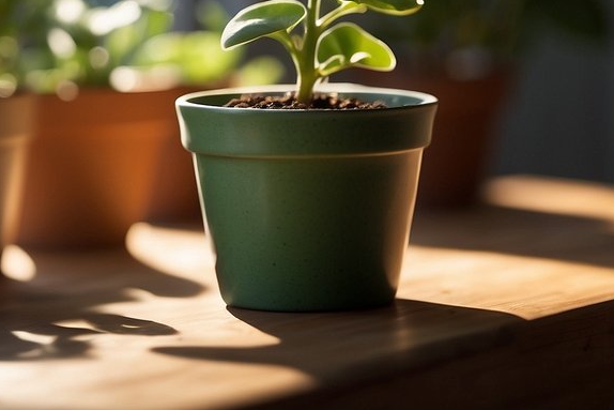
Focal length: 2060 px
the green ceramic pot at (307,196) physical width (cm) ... 8.4
